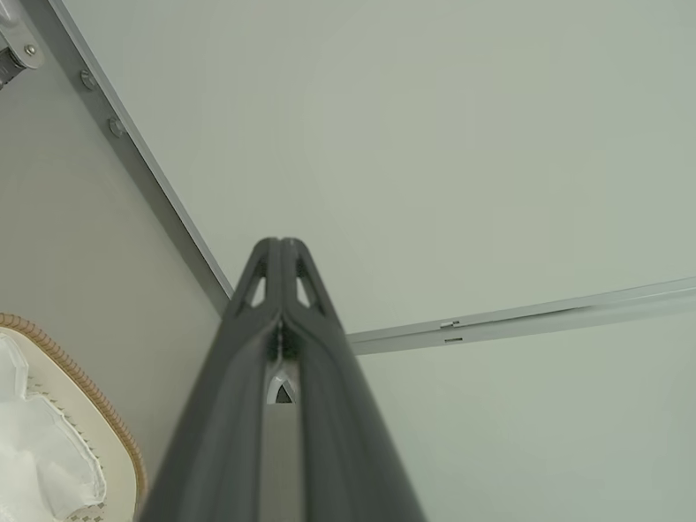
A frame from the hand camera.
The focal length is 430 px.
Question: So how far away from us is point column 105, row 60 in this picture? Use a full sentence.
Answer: The distance from the camera to point column 105, row 60 is 23.0 in.

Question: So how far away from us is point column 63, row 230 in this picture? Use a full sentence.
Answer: The distance from the camera to point column 63, row 230 is 22.3 in.

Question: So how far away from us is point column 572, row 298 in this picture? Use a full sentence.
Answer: The distance from the camera to point column 572, row 298 is 33.8 in.

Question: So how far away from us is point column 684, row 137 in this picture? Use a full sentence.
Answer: The distance from the camera to point column 684, row 137 is 25.5 in.

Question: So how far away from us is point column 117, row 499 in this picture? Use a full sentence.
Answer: The distance from the camera to point column 117, row 499 is 17.4 in.

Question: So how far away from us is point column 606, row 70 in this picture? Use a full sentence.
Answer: The distance from the camera to point column 606, row 70 is 23.4 in.

